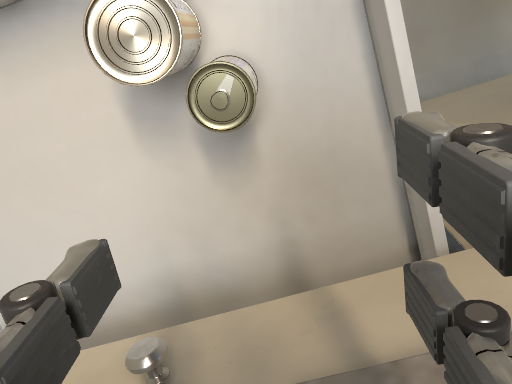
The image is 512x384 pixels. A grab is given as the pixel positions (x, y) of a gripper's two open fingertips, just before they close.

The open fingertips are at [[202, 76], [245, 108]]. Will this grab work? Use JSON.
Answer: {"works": false, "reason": "too_narrow"}

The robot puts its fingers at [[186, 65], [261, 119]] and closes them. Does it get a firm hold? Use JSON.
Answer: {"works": true}

